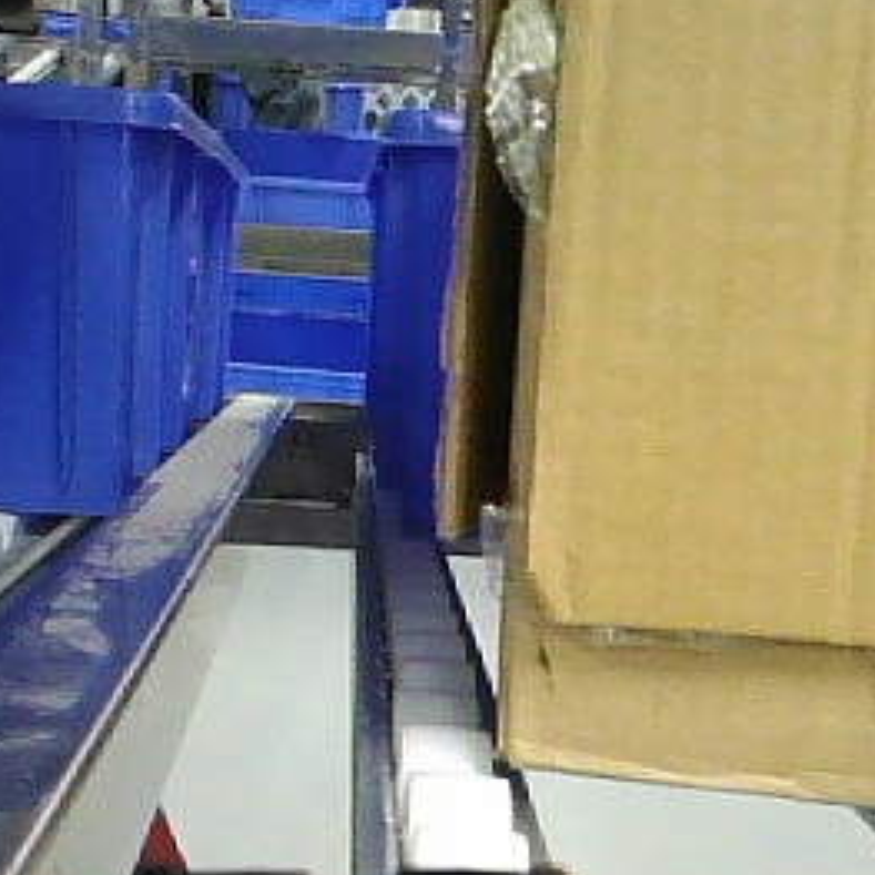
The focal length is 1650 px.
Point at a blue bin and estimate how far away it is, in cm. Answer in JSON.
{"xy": [78, 254], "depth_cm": 62.5}
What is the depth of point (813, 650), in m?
0.354
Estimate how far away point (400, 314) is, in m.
0.892
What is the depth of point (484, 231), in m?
0.403
